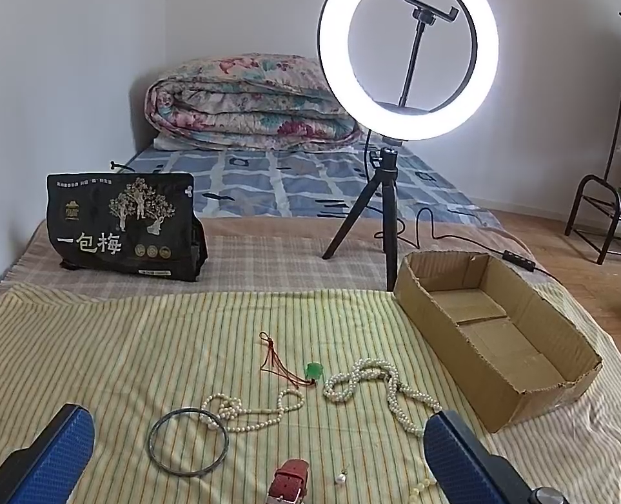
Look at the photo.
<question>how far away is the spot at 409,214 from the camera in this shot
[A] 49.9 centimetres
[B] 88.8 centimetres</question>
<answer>[B]</answer>
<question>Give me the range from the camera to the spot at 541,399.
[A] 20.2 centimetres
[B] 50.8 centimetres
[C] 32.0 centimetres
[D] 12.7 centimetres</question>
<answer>[C]</answer>
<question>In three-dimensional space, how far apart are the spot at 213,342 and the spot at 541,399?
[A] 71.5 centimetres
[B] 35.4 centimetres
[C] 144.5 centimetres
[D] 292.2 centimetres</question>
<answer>[B]</answer>
